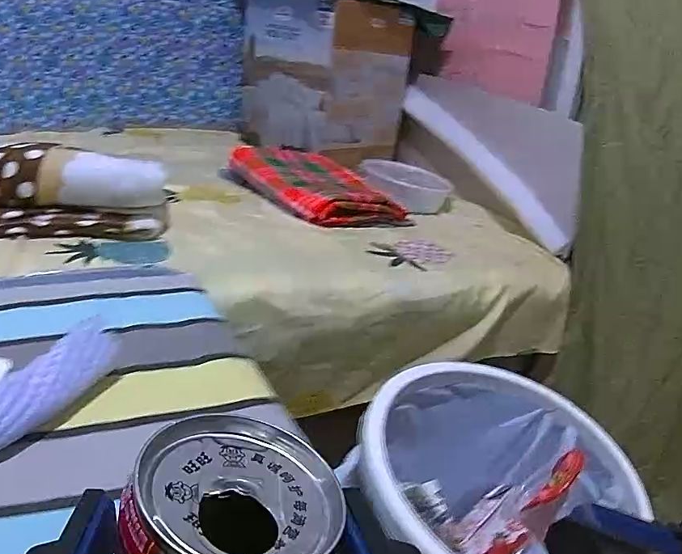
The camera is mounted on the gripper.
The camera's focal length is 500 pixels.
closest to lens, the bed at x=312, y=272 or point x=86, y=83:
the bed at x=312, y=272
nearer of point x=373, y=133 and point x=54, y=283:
point x=54, y=283
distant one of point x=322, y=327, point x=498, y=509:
point x=322, y=327
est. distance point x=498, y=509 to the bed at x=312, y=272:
42.9cm
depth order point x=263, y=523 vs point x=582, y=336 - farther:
point x=582, y=336
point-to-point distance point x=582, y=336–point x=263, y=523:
110.0cm
